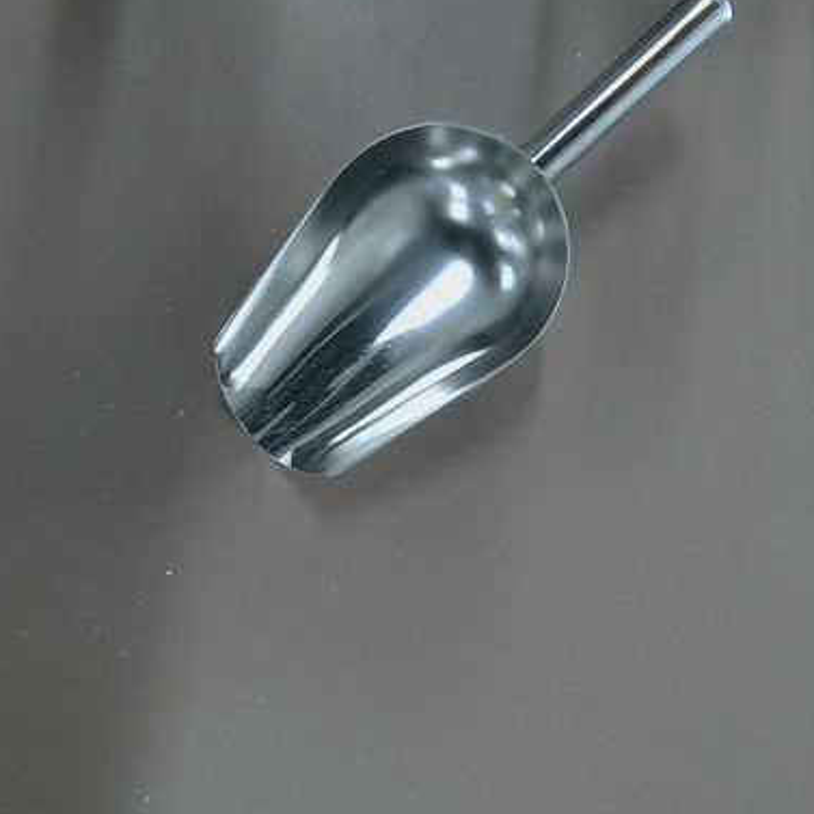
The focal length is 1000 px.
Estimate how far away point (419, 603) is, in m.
0.396
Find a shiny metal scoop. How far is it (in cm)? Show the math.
Pixel: (417, 277)
Opposite edges: (402, 130), (562, 290)
Apparent size = √((562 − 402)² + (290 − 130)²) = 226 px
True size ≈ 8.4 cm
Distance = focal length × true size / apparent size = 1000 × 8.4 / 226 = 37.2 cm
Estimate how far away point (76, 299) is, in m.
0.397
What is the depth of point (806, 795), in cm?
40.0
